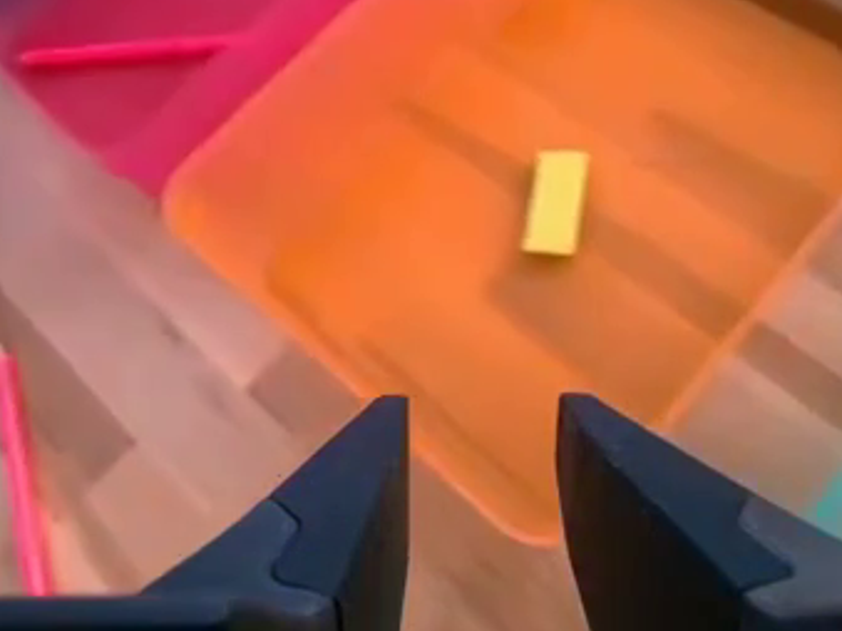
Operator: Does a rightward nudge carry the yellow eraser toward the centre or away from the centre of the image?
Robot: away from the centre
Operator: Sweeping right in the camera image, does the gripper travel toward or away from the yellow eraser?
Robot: toward
